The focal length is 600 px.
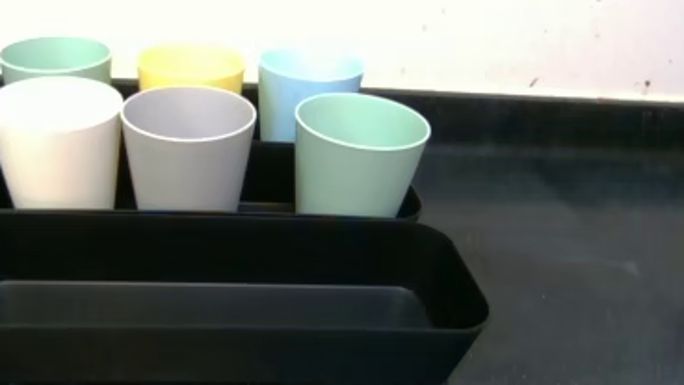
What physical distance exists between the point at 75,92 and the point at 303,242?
163 mm

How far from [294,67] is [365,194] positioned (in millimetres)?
156

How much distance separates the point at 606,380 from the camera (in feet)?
1.070

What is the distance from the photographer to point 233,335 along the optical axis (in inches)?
9.95

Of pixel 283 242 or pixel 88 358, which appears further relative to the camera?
pixel 283 242

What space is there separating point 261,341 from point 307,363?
0.090ft

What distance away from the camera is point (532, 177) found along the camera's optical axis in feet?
1.707

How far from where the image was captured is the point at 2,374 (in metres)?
0.246

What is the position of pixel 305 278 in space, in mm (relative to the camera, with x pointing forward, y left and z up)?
(347, 22, -49)

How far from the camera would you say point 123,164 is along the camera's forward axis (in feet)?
1.144

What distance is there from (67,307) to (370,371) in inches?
6.37

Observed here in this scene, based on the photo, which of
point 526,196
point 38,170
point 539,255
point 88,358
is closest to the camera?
point 88,358

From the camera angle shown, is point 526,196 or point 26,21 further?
point 526,196

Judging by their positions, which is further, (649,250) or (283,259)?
(649,250)

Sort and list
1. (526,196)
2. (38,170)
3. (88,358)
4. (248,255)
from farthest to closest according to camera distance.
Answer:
(526,196) > (248,255) > (38,170) > (88,358)

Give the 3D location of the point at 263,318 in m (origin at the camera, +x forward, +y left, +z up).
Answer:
(0.322, 0.043, -0.069)

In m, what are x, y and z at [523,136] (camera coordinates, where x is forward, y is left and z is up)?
(0.550, -0.150, 0.046)

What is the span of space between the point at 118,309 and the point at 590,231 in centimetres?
32.9

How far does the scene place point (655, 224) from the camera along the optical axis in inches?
19.11

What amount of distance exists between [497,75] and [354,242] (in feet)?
0.842

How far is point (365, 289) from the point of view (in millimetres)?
354

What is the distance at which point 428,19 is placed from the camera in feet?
1.613

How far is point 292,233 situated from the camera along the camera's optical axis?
0.331m
